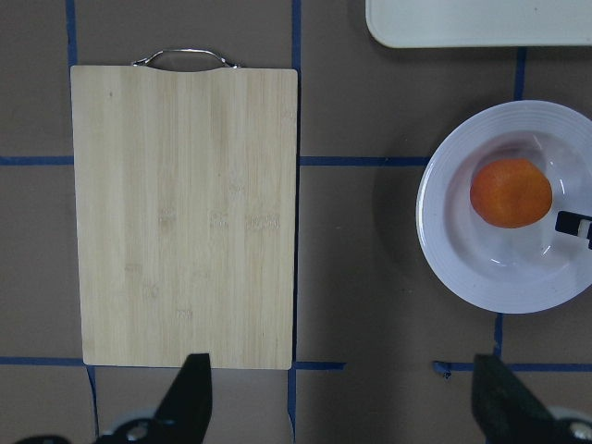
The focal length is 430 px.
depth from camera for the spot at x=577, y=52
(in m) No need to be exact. approximately 0.45 meters
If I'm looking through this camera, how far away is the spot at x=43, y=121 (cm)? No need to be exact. approximately 47 centimeters
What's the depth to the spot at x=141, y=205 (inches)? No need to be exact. approximately 19 inches
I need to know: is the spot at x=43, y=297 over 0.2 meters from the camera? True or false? true
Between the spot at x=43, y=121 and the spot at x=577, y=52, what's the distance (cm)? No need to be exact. approximately 57 centimeters
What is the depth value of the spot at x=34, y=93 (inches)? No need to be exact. approximately 18 inches
